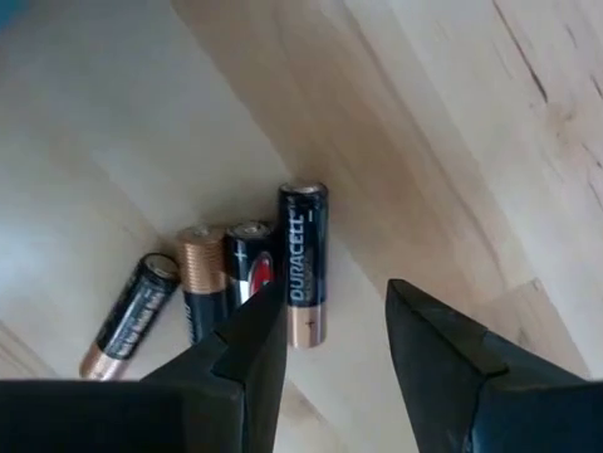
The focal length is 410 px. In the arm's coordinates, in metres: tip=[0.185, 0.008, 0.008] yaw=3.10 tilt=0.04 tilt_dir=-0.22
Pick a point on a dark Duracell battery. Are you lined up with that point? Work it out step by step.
Dark Duracell battery: pixel (303, 195)
Going straight down, the gripper lands at: (331, 287)
Error right in the image ≈ -0.008 m
Error up in the image ≈ 0.028 m
Image right, in the arm's axes = (cos(yaw), sin(yaw)) = (cos(3.10), sin(3.10)) = (-0.999, 0.042)
Image up, in the arm's axes = (-sin(yaw), cos(yaw)) = (-0.042, -0.999)
Move = error right × image right + error up × image up = -0.008 × (-0.999, 0.042) + 0.028 × (-0.042, -0.999) = (0.007, -0.028) m
Goal = tip + move = (0.185, 0.008) + (0.007, -0.028) = (0.192, -0.020) m
Length of the move = √(0.007² + (-0.028)²) = 0.029 m
Lined up (within 0.02 m)? 0.029 ≥ 0.02, so no
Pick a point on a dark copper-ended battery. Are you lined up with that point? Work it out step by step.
Dark copper-ended battery: pixel (152, 285)
Going straight down, the gripper lands at: (331, 287)
Error right in the image ≈ -0.051 m
Error up in the image ≈ 0.001 m
Image right, in the arm's axes = (cos(yaw), sin(yaw)) = (cos(3.10), sin(3.10)) = (-0.999, 0.042)
Image up, in the arm's axes = (-sin(yaw), cos(yaw)) = (-0.042, -0.999)
Move = error right × image right + error up × image up = -0.051 × (-0.999, 0.042) + 0.001 × (-0.042, -0.999) = (0.051, -0.003) m
Goal = tip + move = (0.185, 0.008) + (0.051, -0.003) = (0.236, 0.005) m
Length of the move = √(0.051² + (-0.003)²) = 0.051 m
Lined up (within 0.02 m)? 0.051 ≥ 0.02, so no
